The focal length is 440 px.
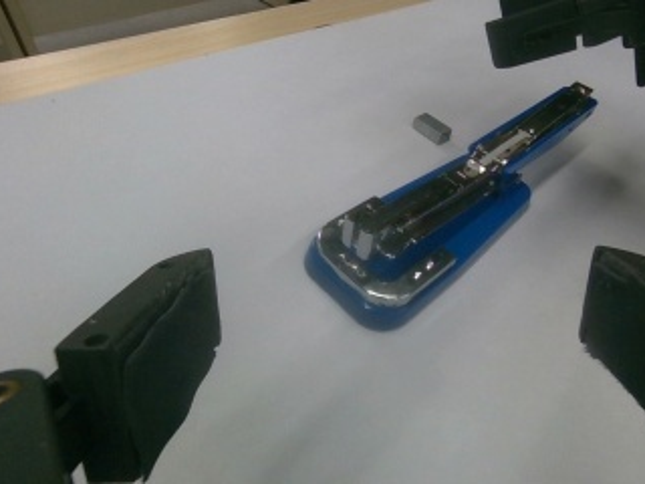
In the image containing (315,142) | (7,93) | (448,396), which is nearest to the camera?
(448,396)

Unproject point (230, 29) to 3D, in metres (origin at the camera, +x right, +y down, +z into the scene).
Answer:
(-0.087, -0.204, 0.425)

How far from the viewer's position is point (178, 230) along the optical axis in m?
0.22

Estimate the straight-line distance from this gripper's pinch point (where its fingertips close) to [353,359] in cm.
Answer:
7.7

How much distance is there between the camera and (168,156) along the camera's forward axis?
258 millimetres

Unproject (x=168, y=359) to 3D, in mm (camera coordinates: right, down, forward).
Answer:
(-26, 20, 76)

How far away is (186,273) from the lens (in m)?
0.09

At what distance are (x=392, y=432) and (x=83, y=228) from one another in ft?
0.55

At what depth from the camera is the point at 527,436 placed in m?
0.16

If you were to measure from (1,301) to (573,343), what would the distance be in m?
0.24

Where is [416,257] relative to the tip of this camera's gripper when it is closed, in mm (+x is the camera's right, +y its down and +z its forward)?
(24, -1, 84)

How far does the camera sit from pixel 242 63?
33.8 cm

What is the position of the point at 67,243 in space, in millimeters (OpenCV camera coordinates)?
(-117, 0, 211)

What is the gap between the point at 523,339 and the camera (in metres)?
0.19

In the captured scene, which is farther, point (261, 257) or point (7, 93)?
point (7, 93)

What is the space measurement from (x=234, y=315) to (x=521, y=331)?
12.7 centimetres

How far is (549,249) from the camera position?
22.7 cm

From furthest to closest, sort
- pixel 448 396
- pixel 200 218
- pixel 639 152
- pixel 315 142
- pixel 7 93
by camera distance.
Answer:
pixel 7 93
pixel 639 152
pixel 315 142
pixel 200 218
pixel 448 396

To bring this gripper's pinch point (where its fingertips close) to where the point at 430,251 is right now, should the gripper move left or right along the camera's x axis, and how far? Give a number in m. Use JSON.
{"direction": "right", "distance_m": 0.032}

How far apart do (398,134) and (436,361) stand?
0.544ft

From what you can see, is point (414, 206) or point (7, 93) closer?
point (414, 206)

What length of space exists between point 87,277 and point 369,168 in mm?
158

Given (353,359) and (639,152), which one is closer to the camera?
(353,359)

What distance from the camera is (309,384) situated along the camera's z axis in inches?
6.70

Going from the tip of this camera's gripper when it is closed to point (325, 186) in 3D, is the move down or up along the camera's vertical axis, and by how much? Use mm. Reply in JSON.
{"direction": "up", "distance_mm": 39}

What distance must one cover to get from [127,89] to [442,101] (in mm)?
221

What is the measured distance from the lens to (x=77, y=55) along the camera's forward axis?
36.7cm
